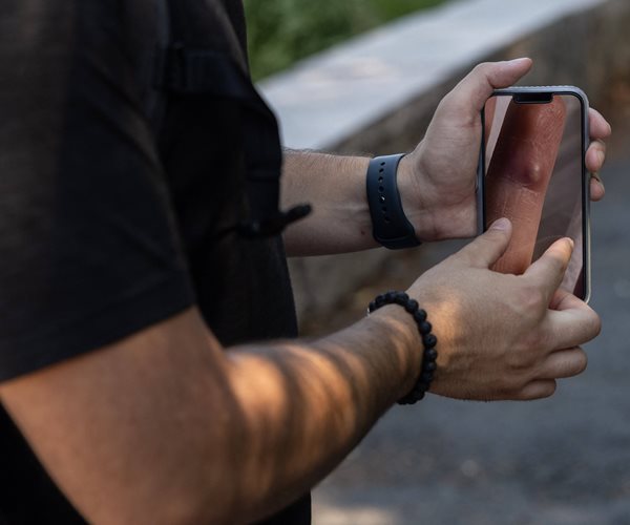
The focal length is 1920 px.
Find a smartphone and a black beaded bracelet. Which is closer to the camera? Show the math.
Smartphone: pixel (537, 176), depth: about 134.7 cm
Black beaded bracelet: pixel (425, 341), depth: about 118.3 cm
Depths: 118.3 < 134.7
Answer: black beaded bracelet
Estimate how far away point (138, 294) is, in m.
1.011
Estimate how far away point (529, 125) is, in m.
1.354
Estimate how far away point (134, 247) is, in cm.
100.9
